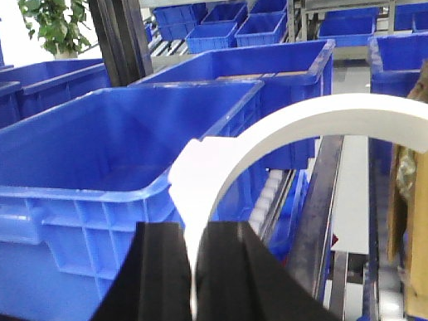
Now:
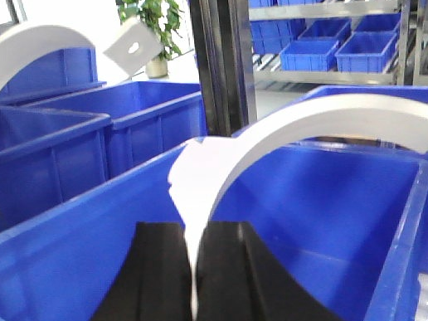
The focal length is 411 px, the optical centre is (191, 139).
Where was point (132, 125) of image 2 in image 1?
[42, 91]
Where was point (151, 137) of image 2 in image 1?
[62, 102]
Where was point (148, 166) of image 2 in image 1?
[56, 109]
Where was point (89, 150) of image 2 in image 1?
[5, 113]
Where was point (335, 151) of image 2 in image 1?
[203, 85]
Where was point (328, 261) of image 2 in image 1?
hidden
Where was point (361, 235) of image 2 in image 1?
hidden
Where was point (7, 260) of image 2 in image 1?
out of view
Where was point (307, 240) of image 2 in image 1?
hidden
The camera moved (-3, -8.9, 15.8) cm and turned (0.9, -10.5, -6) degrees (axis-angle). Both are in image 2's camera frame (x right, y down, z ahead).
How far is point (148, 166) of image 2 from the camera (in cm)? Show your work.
Same point in image 1: (56, 109)
Lens distortion: small
Corrected for the turn = (56, 109) rotated by (-0.9, 10.5, 6) degrees = (139, 107)
Shift in y = 107 − 166 = -59 px
Pixels from centre = 107 − 139 = -32 px
Depth = (focal length × move down − pixels from centre × move ahead) / shift = (411 × (-8.9) − (-32) × 15.8) / (-59) = (-3657.9 − (-505.6)) / (-59) = -3152.3 / (-59) = 53.4 cm
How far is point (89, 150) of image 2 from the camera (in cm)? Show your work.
Same point in image 1: (5, 113)
Lens distortion: small
Corrected for the turn = (5, 113) rotated by (-0.9, 10.5, 6) degrees = (93, 107)
Shift in y = 107 − 150 = -43 px
Pixels from centre = 107 − 139 = -32 px
Depth = (focal length × move down − pixels from centre × move ahead) / shift = (411 × (-8.9) − (-32) × 15.8) / (-43) = (-3657.9 − (-505.6)) / (-43) = -3152.3 / (-43) = 73.3 cm
